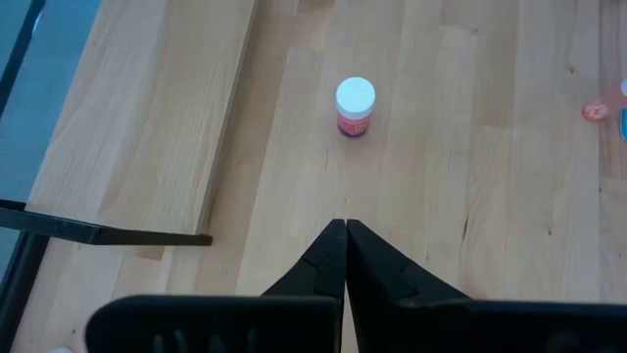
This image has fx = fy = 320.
The approach depth from the fingertips to the small bottle at (603, 108) is about 0.264 m.
To grasp the white cap at (356, 94), the jaws have to slide right.
The horizontal offset in the image from the tool tip to the small bottle at (603, 108) is 0.313 m right.
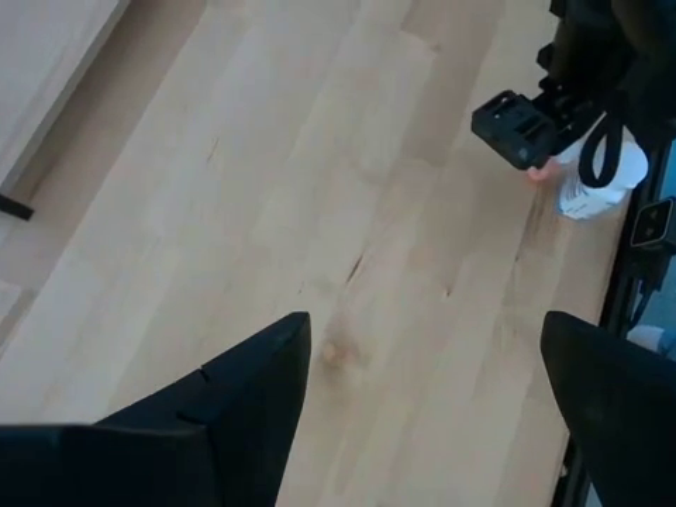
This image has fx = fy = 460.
The approach depth from the fingertips to the white bottle at (583, 202) is about 0.316 m.
To grasp the white bottle at (583, 202), the jaws have to slide right.
